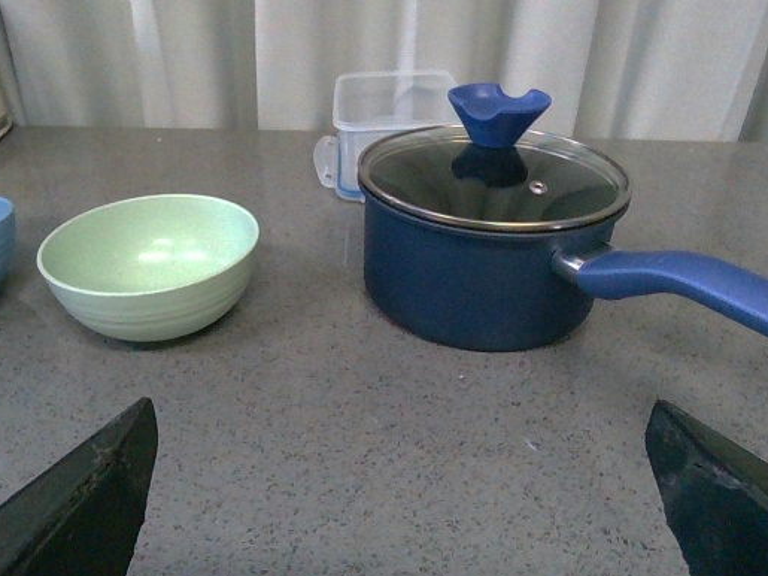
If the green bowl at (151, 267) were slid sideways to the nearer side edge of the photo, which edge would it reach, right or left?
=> left
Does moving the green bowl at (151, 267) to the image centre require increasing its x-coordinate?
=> yes
